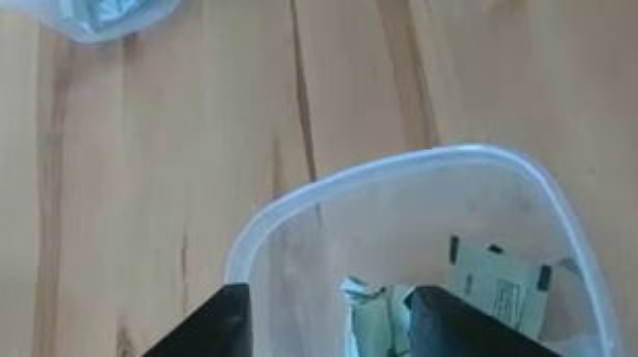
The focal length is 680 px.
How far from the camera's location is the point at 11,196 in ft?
1.00

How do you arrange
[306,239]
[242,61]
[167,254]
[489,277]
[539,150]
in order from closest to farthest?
[489,277]
[539,150]
[306,239]
[167,254]
[242,61]

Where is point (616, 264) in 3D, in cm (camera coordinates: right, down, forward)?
(7.9, 2.3, 18.4)

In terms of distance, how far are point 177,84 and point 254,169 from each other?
62 millimetres

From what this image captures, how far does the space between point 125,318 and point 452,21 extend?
0.16 meters

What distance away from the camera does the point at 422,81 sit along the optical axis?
0.758 feet

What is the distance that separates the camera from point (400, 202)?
218 mm

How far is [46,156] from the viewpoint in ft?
0.99

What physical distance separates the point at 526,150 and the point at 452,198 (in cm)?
2.6

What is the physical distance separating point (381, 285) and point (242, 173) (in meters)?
0.07

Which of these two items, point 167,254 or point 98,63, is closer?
point 167,254

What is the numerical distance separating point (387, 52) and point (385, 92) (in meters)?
0.02

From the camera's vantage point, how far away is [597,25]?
0.21 meters

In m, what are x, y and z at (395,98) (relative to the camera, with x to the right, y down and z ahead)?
(0.026, -0.027, 0.233)

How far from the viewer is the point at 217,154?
0.848 feet

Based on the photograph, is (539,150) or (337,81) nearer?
(539,150)

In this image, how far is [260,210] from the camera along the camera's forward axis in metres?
0.24

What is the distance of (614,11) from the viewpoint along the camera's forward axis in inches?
8.32

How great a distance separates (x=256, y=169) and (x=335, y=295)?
60 millimetres

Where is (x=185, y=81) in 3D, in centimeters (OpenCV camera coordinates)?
(-5.6, -4.1, 28.1)

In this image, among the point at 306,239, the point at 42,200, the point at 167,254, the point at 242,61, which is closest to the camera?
the point at 306,239

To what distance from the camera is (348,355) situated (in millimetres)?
192

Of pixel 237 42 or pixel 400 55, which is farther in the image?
pixel 237 42
